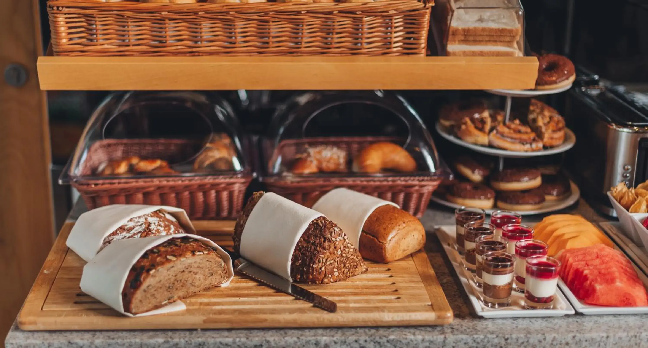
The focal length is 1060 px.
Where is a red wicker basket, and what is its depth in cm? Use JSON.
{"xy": [369, 184], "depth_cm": 211.0}
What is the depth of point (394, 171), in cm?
218.4
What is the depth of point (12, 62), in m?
2.225
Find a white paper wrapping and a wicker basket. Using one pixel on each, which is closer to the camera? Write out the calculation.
White paper wrapping: at (119, 266), depth ≈ 177.6 cm
Wicker basket: at (161, 187), depth ≈ 207.7 cm
Comparison: 177.6 < 207.7
Closer: white paper wrapping
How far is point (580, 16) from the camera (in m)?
2.367
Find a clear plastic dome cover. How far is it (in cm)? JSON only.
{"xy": [159, 134], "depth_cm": 239.5}
